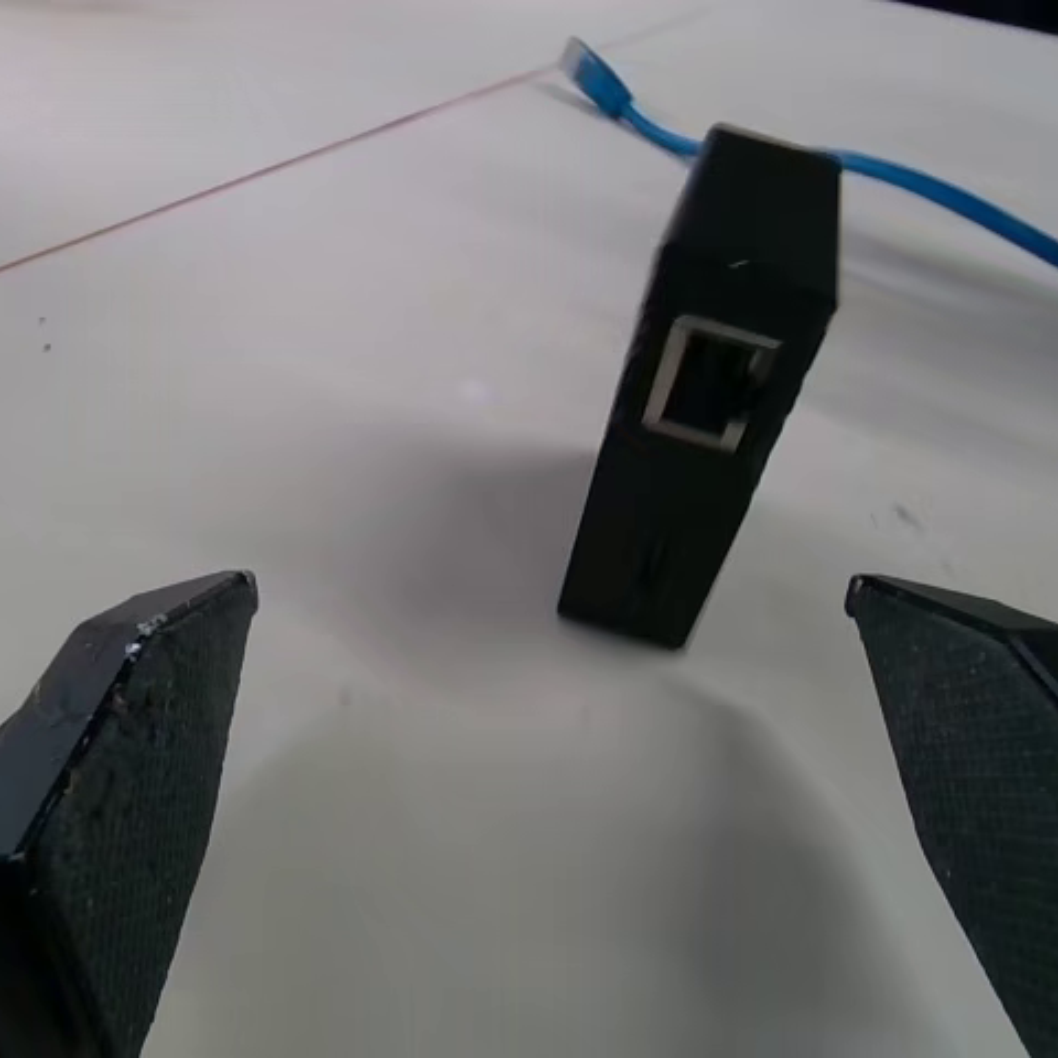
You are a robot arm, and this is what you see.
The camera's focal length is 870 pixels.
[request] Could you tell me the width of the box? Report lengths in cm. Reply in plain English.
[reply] Probably around 2.0 centimetres.
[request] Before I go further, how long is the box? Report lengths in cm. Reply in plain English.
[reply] It's about 7.3 centimetres long.
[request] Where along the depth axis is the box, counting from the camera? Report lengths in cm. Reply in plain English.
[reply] Maybe 10.3 centimetres.
